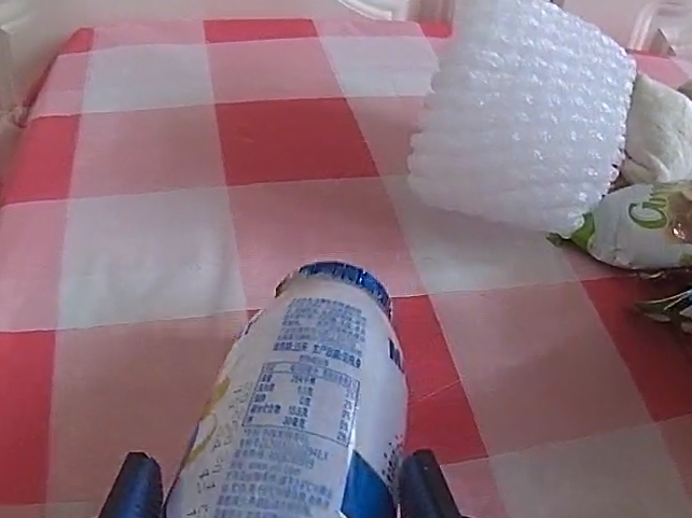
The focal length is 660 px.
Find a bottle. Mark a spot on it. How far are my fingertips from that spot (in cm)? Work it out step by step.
Where the fingertips would meet: at (286, 476), depth: about 13.1 cm
Bottle: at (288, 470), depth: about 10.0 cm
Ahead = object depth - fingertip depth = 10.0 - 13.1 = -3.1 cm
Right of the fingertips: about 0.0 cm
Down from the fingertips: about -0.9 cm
Total distance = sqrt(ahead^2 + right^2 + down^2) = sqrt((-3.1)^2 + 0.0^2 + (-0.9)^2) = 3.2 cm
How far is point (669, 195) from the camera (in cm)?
19.1
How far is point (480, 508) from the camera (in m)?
0.153
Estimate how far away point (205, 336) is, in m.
0.185
